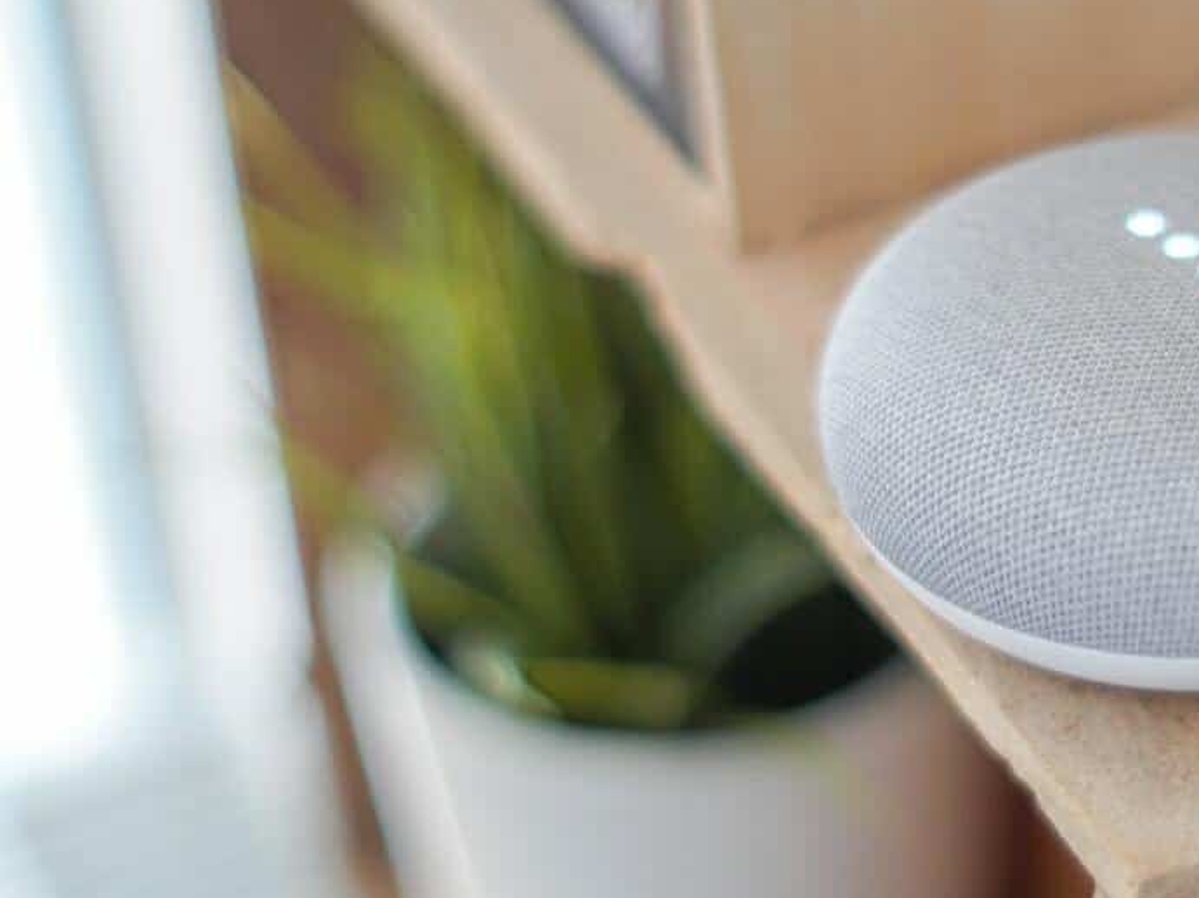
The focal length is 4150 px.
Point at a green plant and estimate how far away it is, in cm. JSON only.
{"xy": [542, 441], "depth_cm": 75.4}
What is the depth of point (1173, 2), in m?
0.643
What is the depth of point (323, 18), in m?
0.812
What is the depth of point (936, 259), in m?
0.554
